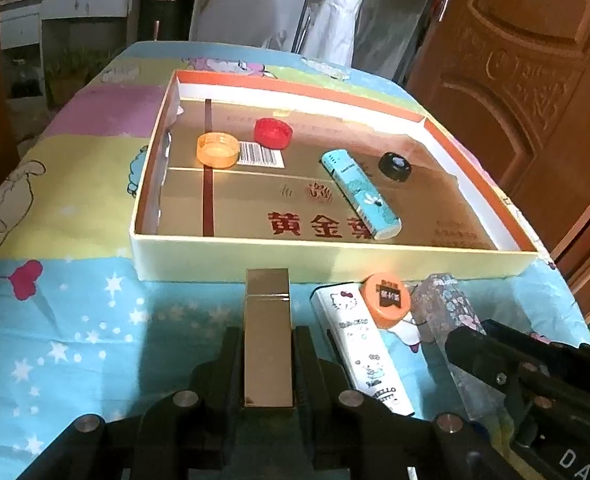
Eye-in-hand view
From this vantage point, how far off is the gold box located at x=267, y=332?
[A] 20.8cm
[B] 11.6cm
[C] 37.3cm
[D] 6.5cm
[B] 11.6cm
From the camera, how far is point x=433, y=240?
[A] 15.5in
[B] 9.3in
[B] 9.3in
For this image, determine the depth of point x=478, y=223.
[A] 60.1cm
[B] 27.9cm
[B] 27.9cm
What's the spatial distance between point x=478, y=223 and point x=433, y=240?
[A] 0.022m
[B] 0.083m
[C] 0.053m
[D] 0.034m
[B] 0.083m
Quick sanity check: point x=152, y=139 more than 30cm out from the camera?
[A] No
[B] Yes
[A] No
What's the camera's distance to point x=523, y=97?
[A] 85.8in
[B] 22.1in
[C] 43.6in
[B] 22.1in
